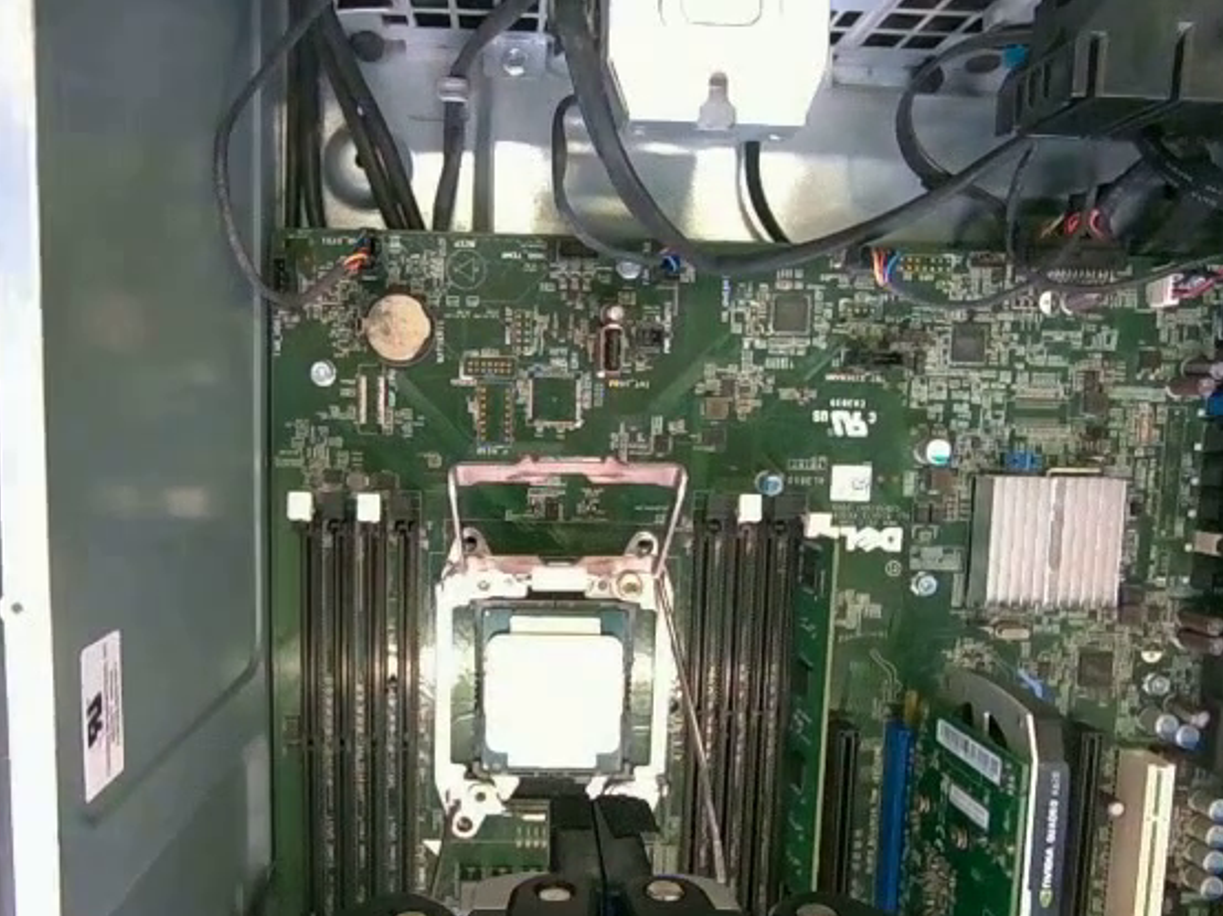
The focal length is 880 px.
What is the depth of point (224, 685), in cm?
24.5
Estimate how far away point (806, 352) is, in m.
0.280
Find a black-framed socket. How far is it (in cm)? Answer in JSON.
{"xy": [464, 698], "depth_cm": 28.5}
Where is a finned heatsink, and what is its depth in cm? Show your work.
Location: (1045, 537)
Edges: (972, 541), (1122, 541)
Apparent size = 1122 − 972 = 150 px
Actual size ≈ 4.9 cm
Depth = focal length × actual size ÷ apparent size = 880 × 4.9 ÷ 150 = 28.7 cm
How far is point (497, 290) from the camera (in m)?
0.275
